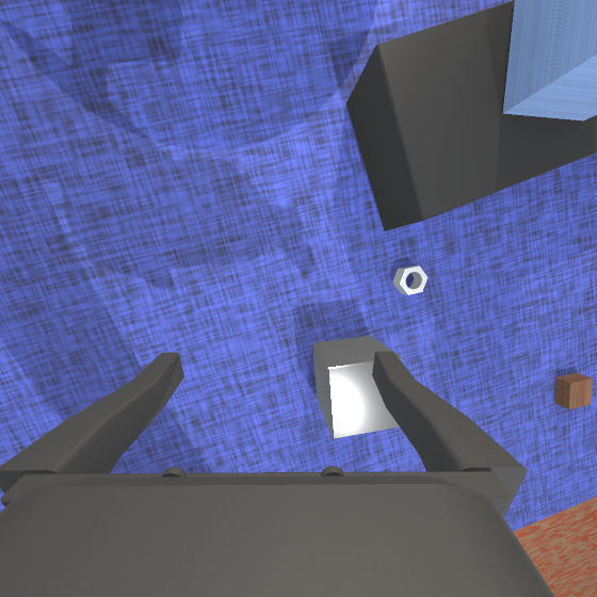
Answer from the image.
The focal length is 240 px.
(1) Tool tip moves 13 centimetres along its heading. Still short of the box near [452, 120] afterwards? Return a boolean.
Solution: false
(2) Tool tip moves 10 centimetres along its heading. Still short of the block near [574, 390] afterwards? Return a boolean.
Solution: false
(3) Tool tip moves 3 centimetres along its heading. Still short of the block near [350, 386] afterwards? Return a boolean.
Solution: false
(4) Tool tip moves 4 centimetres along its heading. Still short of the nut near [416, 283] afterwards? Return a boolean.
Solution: true
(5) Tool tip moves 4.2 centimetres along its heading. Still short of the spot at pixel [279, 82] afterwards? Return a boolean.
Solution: true
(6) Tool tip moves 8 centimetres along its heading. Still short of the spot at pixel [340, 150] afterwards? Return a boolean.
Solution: true
